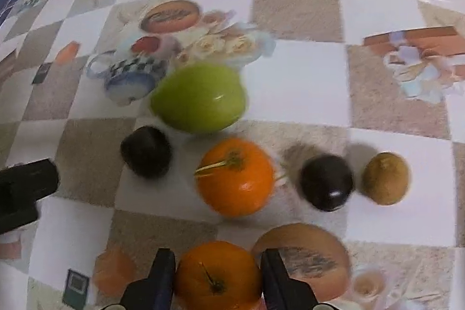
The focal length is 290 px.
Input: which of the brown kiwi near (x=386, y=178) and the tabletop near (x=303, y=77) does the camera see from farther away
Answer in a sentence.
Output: Of the brown kiwi near (x=386, y=178) and the tabletop near (x=303, y=77), the more remote from the camera is the tabletop.
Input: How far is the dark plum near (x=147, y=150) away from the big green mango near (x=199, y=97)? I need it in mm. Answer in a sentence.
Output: Taking depth into account, the dark plum near (x=147, y=150) and the big green mango near (x=199, y=97) are 39 mm apart.
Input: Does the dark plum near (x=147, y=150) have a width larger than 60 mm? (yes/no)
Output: no
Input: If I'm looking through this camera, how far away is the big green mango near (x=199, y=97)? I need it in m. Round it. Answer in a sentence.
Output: From the lens, the big green mango near (x=199, y=97) is about 0.14 m away.
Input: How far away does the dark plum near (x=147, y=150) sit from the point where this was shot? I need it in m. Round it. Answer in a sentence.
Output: From the viewpoint of this photo, the dark plum near (x=147, y=150) is 0.15 m away.
